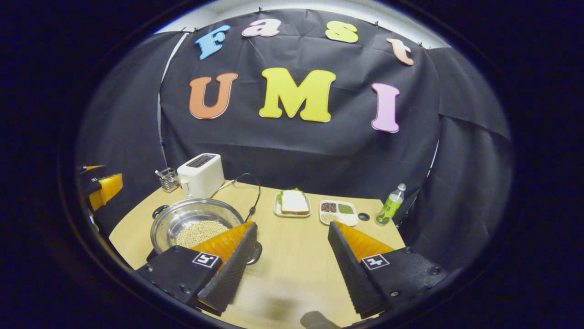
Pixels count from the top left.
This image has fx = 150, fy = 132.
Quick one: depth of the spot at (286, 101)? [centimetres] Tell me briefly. Approximately 66.5 cm.
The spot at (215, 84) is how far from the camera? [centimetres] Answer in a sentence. I'd estimate 59.5 cm.
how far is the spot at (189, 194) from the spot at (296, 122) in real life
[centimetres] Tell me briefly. Approximately 61.8 cm.
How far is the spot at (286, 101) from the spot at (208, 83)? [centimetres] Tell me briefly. approx 46.4 cm
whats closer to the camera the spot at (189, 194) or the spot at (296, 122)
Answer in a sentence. The spot at (189, 194) is the nearer one.
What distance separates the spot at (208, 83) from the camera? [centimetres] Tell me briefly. Looks like 58.3 cm.
